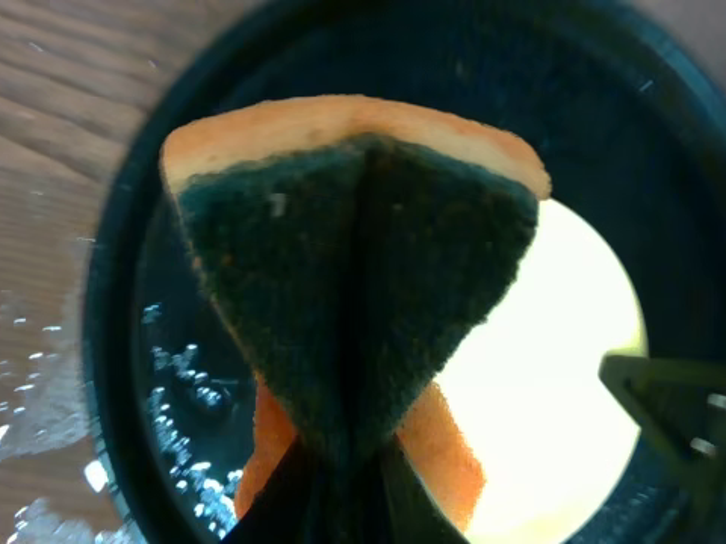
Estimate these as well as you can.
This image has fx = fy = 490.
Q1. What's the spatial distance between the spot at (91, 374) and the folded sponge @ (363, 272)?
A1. approx. 18.1 cm

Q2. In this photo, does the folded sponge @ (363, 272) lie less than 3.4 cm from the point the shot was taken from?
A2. nope

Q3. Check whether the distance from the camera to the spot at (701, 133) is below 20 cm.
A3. nope

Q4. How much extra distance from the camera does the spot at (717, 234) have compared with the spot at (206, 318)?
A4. approx. 7.0 cm

